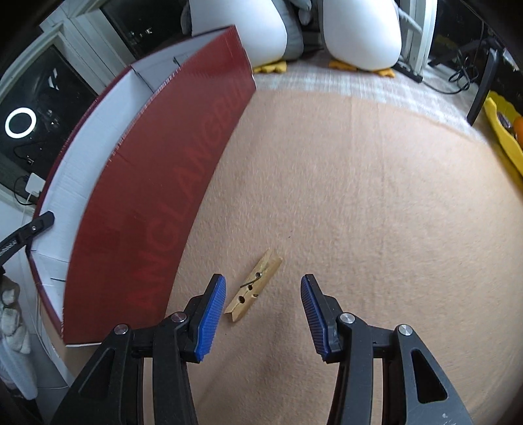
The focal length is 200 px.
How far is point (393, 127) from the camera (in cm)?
16.9
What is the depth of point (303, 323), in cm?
13.5
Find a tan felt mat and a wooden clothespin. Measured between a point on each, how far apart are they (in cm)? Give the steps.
Tan felt mat: at (360, 196), depth ≈ 15.5 cm
Wooden clothespin: at (253, 286), depth ≈ 14.1 cm
Offset in the image plane ≈ 11.2 cm
Depth offset = 15.5 - 14.1 = 1.4 cm
Distance = sqrt(offset in the image plane^2 + depth offset^2) = sqrt(11.2^2 + 1.4^2) = 11.3 cm
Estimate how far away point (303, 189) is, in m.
0.17
